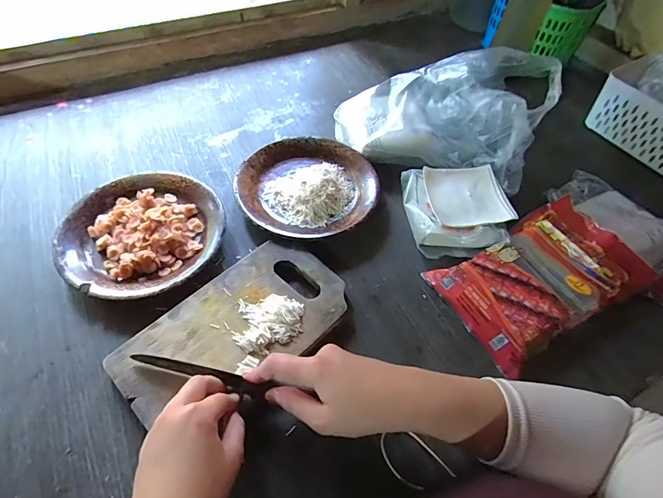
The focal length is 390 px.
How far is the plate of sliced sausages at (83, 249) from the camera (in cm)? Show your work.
Opposite edges: (53, 236), (222, 236)
Real span ≈ 20.5 cm
Span in the image = 222 - 53 = 169 px
Distance from the camera = focal length · real span / span in the image = 390 · 20.5 / 169 = 47.3 cm
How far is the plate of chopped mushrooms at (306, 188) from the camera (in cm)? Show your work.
Opposite edges: (233, 188), (379, 188)
Real span ≈ 20.0 cm
Span in the image = 379 - 233 = 146 px
Distance from the camera = focal length · real span / span in the image = 390 · 20.0 / 146 = 53.4 cm
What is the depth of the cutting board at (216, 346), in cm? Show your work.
Opposite edges: (129, 405), (329, 268)
Real span ≈ 25.6 cm
Span in the image = √((329 - 129)² + (405 - 268)²) = 242 px
Distance from the camera = focal length · real span / span in the image = 390 · 25.6 / 242 = 41.3 cm
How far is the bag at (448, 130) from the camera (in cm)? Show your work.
Opposite edges: (336, 107), (554, 106)
Real span ≈ 30.5 cm
Span in the image = √((554 - 336)² + (107 - 106)²) = 218 px
Distance from the camera = focal length · real span / span in the image = 390 · 30.5 / 218 = 54.6 cm
